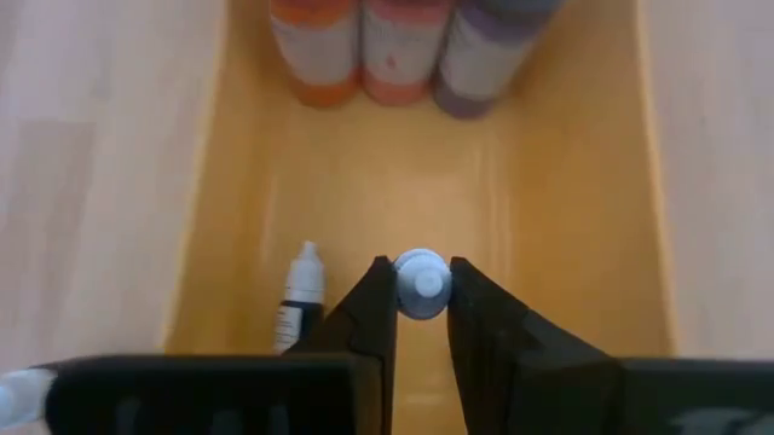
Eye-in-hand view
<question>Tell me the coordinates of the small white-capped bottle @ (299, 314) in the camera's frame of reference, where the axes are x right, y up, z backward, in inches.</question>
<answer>(-1.4, -1.5, -6.1)</answer>
